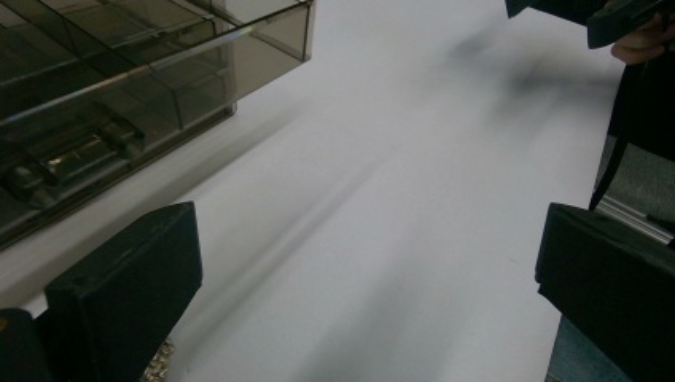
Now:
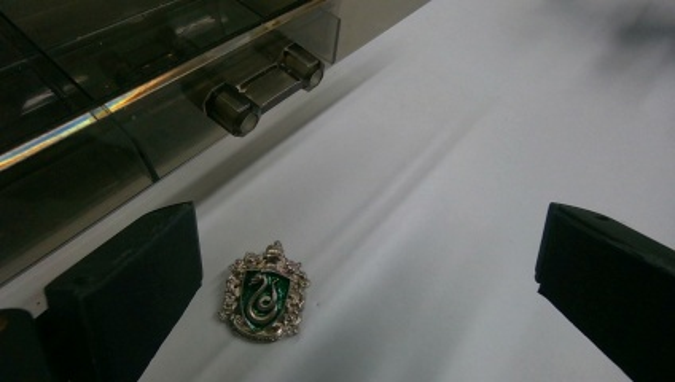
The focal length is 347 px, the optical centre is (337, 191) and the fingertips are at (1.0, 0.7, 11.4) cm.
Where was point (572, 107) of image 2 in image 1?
[468, 152]
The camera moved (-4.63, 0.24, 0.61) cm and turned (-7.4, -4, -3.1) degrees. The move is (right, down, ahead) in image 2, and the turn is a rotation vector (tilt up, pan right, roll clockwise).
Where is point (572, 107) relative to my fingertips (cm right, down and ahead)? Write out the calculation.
In image 1: (468, 152)
Lens distortion: small
With the camera's turn undone = (468, 152) rotated by (7.4, 4, 3.1) degrees = (503, 112)
Shift in x = 503 - 572 = -69 px
Pixels from centre = 503 - 337 = 166 px
Depth = (focal length * move right - pixels from centre * move ahead) / shift = (347 * (-4.63) - 166 * 0.61) / (-69) = (-1606.61 - 101.26) / (-69) = -1707.87 / (-69) = 24.8 cm
Right of the camera ~ 17.0 cm
Down from the camera ~ -6.1 cm
From the fingertips = (right, down, depth) - fingertips = (17.0, -6.1, 24.8) - (1.0, 0.7, 11.4) = (16.0, -6.8, 13.4) cm
Would the fingertips close on that exact spot? no
